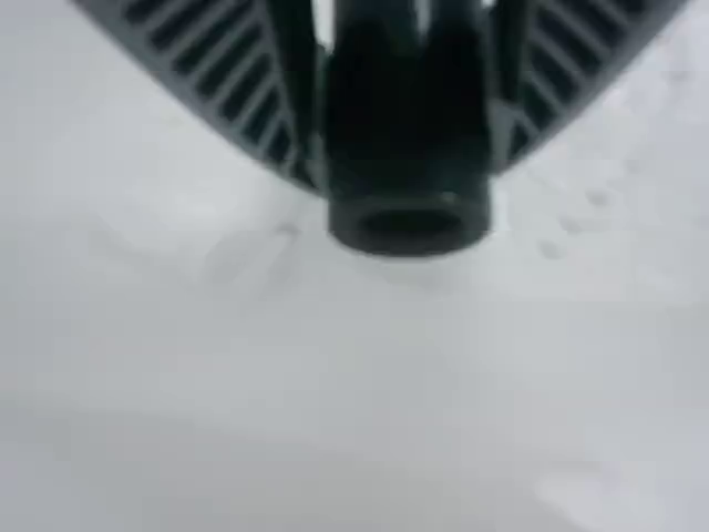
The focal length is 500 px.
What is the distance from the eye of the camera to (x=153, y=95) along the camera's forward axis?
15.8 centimetres

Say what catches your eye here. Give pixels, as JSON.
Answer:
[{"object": "black sleeve", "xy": [410, 188]}]
